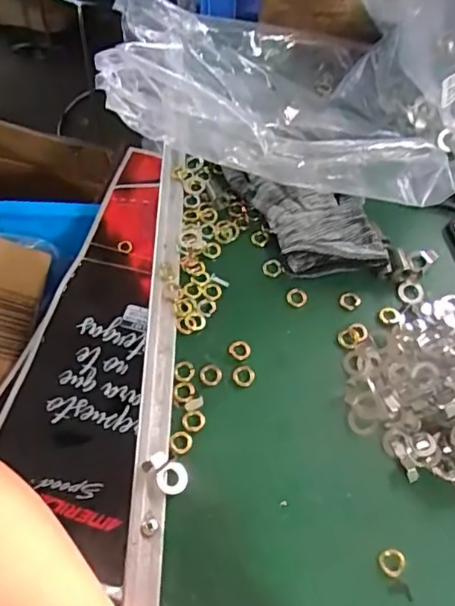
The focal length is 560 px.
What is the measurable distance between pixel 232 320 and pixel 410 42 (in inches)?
8.11

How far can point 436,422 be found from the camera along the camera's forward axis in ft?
1.032

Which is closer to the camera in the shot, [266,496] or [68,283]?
[266,496]

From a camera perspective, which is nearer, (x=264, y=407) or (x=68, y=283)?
(x=264, y=407)

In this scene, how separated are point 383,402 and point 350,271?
93 mm

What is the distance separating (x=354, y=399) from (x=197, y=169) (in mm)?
204

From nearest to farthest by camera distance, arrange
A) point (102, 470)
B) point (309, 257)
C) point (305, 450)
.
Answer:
point (305, 450) → point (309, 257) → point (102, 470)

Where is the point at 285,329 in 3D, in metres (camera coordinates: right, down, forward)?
(0.037, 0.017, 0.358)

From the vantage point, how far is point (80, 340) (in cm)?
47.1

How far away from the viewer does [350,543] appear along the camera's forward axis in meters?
0.292

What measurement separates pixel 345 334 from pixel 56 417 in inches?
9.67

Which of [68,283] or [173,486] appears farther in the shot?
[68,283]

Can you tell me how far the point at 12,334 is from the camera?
509mm

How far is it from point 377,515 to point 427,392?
7.6cm

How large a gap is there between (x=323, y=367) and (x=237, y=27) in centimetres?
29.9

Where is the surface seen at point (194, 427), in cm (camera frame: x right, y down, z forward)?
(-1.9, 7.1, 32.1)

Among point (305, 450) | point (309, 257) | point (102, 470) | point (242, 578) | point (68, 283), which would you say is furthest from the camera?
point (68, 283)

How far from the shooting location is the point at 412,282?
37.3 cm

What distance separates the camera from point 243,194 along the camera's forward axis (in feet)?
1.281

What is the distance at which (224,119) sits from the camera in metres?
0.423

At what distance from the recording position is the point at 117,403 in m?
0.450

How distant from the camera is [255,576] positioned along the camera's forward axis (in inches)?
11.23

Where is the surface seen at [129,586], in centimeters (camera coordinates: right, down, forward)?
(-4.8, 14.1, 27.9)
